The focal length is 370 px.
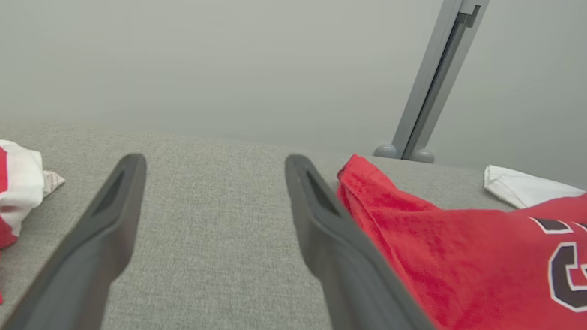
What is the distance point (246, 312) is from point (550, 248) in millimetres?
193

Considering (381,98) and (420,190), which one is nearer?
(420,190)

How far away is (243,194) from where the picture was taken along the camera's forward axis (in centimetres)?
30.7

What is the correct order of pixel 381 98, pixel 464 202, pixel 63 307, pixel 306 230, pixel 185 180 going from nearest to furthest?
pixel 63 307 < pixel 306 230 < pixel 185 180 < pixel 464 202 < pixel 381 98

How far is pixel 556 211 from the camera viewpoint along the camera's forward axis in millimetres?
317

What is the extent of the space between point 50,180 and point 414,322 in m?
0.282

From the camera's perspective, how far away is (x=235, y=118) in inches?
26.90

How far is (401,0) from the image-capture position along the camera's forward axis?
595 millimetres

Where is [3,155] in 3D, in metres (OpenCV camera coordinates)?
(-0.198, -0.005, 0.221)

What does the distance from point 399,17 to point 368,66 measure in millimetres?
89

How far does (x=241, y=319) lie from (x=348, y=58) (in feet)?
1.713

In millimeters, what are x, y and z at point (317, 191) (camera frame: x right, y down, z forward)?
(6, 7, 95)

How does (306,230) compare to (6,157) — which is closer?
(306,230)

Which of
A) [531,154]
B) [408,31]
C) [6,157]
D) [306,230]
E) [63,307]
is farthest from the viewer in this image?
[531,154]

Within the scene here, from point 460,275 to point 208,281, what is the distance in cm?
14.7

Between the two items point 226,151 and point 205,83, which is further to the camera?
point 205,83

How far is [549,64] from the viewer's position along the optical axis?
67.0 centimetres

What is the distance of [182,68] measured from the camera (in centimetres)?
62.4

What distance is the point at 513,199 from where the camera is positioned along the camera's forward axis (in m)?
0.373

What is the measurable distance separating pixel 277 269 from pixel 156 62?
0.503 m

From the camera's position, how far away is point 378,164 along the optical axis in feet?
1.362

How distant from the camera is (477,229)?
24.2 centimetres

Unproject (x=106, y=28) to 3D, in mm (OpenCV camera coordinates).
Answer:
(-319, -235, 573)
